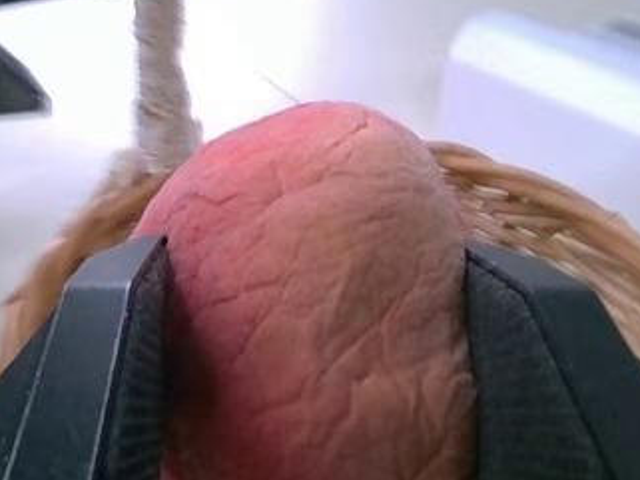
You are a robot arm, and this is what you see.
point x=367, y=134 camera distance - 3.9 inches
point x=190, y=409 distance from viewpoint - 3.5 inches
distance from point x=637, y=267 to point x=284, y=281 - 7.7 inches
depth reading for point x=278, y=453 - 3.3 inches
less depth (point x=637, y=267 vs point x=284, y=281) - point x=284, y=281
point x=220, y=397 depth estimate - 3.4 inches
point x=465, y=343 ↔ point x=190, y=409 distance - 1.2 inches
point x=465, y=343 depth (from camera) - 3.5 inches
